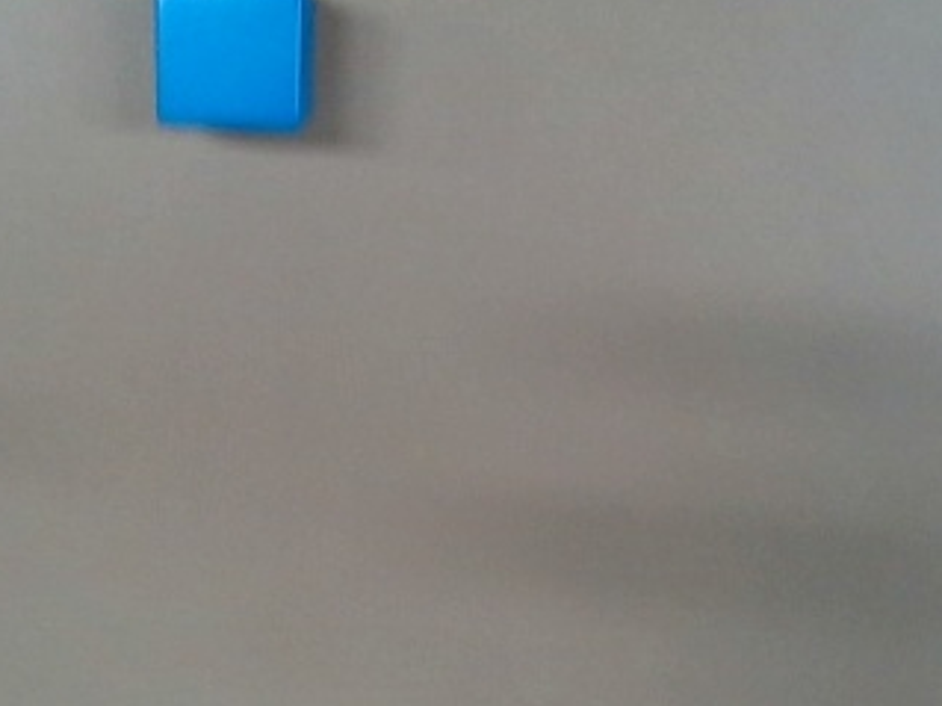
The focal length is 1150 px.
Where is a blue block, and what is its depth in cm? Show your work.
Location: (231, 31)
Edges: (157, 54), (311, 54)
Apparent span = 311 − 157 = 154 px
True span ≈ 5.2 cm
Distance = focal length × true span ÷ apparent span = 1150 × 5.2 ÷ 154 = 38.8 cm
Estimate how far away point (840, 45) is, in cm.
41.9
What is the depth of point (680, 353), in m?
0.45
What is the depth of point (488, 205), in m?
0.44
